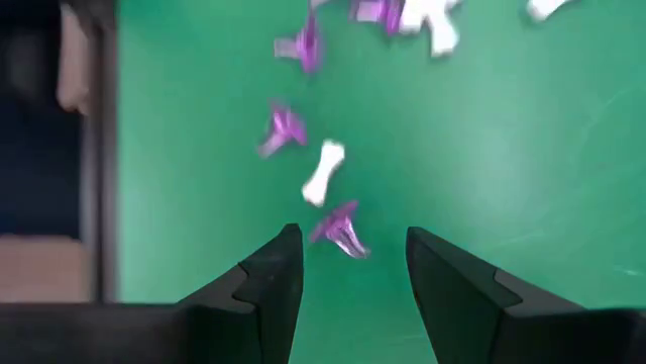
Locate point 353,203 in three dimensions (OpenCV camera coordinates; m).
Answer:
(0.012, 0.008, 0.134)

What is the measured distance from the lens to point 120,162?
0.509ft

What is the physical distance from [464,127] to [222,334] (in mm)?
117

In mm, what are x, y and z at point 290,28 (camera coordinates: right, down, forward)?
(-15, -68, 144)

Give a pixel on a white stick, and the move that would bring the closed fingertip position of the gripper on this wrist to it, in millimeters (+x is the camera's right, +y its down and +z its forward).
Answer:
(323,172), offset (-11, -23, 26)

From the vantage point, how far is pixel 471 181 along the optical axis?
0.416 ft

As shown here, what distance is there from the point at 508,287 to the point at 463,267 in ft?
0.034

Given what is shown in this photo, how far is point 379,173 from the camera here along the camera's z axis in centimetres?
13.3

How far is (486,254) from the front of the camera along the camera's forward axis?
0.124 metres

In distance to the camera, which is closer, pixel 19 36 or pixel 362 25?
pixel 362 25

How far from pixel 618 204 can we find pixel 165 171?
0.602ft

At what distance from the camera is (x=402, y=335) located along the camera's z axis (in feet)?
0.418

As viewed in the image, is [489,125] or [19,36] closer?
[489,125]

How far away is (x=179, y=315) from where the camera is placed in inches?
1.35

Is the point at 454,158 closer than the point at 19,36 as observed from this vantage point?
Yes

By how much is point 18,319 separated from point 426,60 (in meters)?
0.139

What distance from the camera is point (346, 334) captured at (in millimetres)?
132

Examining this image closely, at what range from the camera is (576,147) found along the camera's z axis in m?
0.121
